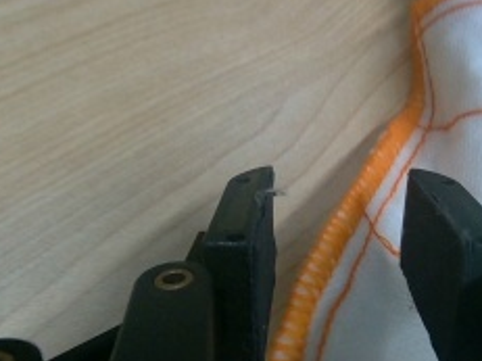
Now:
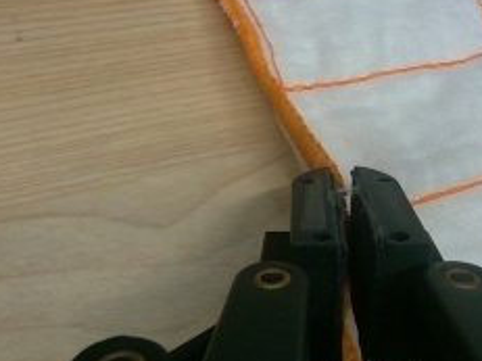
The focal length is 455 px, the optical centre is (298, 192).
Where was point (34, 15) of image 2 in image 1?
out of view
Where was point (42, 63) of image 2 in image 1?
out of view
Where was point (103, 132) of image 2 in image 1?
out of view
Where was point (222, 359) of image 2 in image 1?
on the gripper
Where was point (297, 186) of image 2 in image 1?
on the gripper
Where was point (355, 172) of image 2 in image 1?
on the gripper
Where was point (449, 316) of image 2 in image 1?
on the gripper
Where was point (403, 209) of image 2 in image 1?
on the gripper
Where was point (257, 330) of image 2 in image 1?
on the gripper
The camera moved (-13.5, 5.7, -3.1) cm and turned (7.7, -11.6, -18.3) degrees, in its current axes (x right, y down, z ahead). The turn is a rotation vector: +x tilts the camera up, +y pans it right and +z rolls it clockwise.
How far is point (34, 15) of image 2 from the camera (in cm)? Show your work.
In image 1: out of view, so can't triangulate
Depth by eye: about 13.6 cm
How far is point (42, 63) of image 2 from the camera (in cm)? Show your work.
In image 1: out of view, so can't triangulate
Depth by eye: about 12.8 cm
